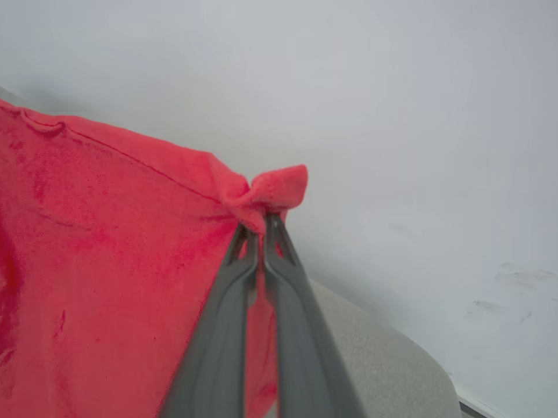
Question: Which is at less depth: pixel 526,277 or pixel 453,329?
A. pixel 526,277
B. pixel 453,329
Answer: A

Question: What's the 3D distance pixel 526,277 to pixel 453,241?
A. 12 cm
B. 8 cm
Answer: A

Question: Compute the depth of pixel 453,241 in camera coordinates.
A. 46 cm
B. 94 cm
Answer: A

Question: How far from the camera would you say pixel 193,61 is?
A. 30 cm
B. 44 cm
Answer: B

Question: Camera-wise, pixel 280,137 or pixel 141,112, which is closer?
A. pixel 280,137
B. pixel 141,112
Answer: A

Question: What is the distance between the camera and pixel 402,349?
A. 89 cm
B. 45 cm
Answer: B

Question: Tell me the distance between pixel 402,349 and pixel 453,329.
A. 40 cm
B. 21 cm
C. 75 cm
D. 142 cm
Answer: B

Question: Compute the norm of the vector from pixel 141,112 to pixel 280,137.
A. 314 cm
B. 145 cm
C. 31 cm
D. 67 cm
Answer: C

